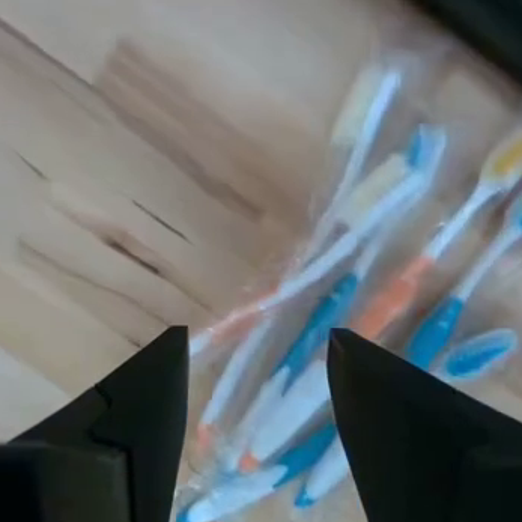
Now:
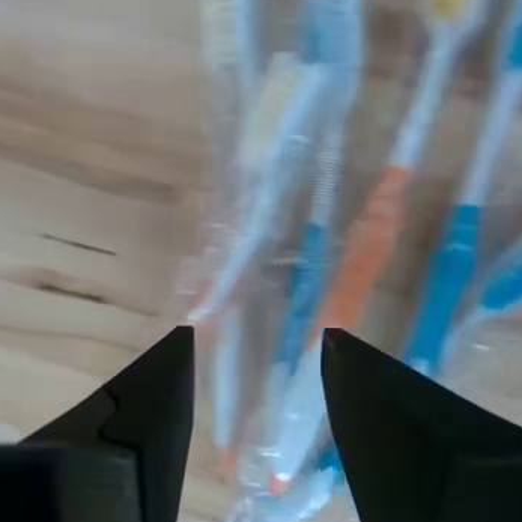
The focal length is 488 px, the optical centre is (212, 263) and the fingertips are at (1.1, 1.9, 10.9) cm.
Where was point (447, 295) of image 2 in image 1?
[424, 355]
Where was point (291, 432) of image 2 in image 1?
[276, 421]
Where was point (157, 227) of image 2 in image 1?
[232, 234]
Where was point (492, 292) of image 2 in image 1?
[451, 364]
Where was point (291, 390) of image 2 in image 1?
[290, 386]
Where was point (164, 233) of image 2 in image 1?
[236, 239]
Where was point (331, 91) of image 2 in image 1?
[413, 193]
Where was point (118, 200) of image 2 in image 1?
[213, 202]
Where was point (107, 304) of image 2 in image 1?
[162, 278]
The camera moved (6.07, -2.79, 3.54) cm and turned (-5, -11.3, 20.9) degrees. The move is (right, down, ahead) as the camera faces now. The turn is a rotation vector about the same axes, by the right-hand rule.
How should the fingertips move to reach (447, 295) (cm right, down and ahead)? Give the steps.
Same point in image 1: (424, 355)
Lens distortion: small
With the camera's turn undone = (424, 355) rotated by (5, 11.3, -20.9) degrees = (561, 211)
Parallax in x = 561 − 447 = 114 px
Pixels from centre = 561 − 212 = 349 px
Depth = (focal length × move right − pixels from centre × move ahead) / parallax = (488 × 6.07 − 349 × 3.54) / 114 = (2962.16 − 1235.46) / 114 = 1726.7 / 114 = 15.1 cm
Right of the camera = (x − centre x) × depth / focal length = (447 − 212) × 15.1 / 488 = 7.3 cm
Down from the camera = (y − centre y) × depth / focal length = (295 − 263) × 15.1 / 488 = 1.0 cm
From the fingertips = (right, down, depth) − fingertips = (7.3, 1.0, 15.1) − (1.1, 1.9, 10.9) = (6.2, -0.9, 4.2) cm
Is that point where the fingertips would close? no
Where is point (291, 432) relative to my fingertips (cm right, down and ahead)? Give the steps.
Same point in image 1: (276, 421)
Lens distortion: small
With the camera's turn undone = (276, 421) rotated by (5, 11.3, -20.9) degrees = (421, 332)
Parallax in x = 421 − 291 = 130 px
Pixels from centre = 421 − 212 = 209 px
Depth = (focal length × move right − pixels from centre × move ahead) / parallax = (488 × 6.07 − 209 × 3.54) / 130 = (2962.16 − 739.86) / 130 = 2222.3 / 130 = 17.1 cm
Right of the camera = (x − centre x) × depth / focal length = (291 − 212) × 17.1 / 488 = 2.8 cm
Down from the camera = (y − centre y) × depth / focal length = (432 − 263) × 17.1 / 488 = 5.9 cm
From the fingertips = (right, down, depth) − fingertips = (2.8, 5.9, 17.1) − (1.1, 1.9, 10.9) = (1.7, 4.0, 6.2) cm
Is that point where the fingertips would close? no
